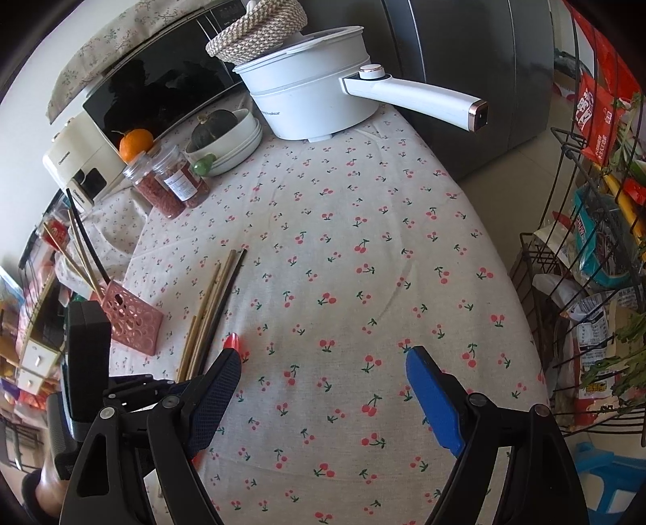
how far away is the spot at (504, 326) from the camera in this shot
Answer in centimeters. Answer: Approx. 16.5 cm
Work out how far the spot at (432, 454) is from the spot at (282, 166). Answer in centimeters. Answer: Approx. 42.1 cm
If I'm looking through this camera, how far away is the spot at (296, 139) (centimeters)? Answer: Approx. 37.9 cm
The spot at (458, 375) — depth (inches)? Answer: Approx. 6.4 in
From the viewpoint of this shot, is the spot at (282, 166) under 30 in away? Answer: Yes
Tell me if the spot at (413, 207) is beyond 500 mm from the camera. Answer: No
